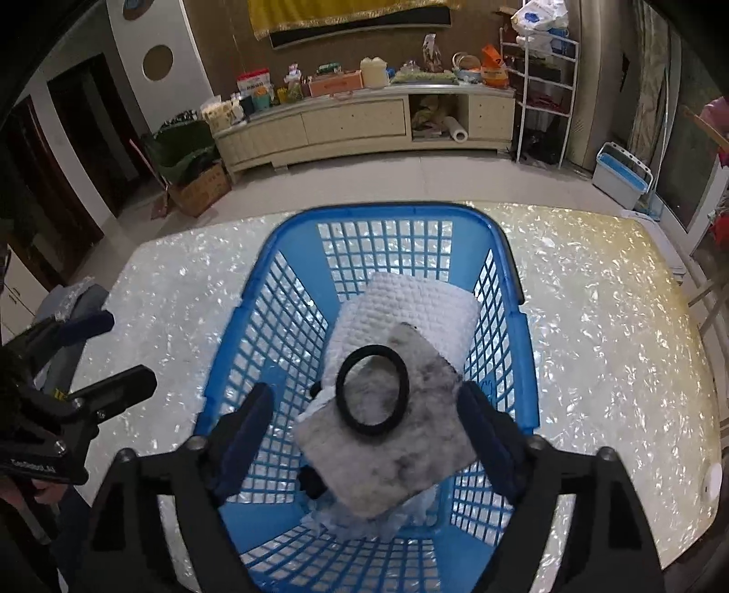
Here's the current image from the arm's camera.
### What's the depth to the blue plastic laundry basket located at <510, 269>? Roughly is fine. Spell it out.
One hundred fifty-three millimetres.

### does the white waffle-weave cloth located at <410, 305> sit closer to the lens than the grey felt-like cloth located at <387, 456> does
No.

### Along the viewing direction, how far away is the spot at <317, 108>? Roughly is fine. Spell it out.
One thousand one hundred eleven millimetres.

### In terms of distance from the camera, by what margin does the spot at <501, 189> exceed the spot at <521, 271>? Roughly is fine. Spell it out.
Seven hundred seventy-eight millimetres.

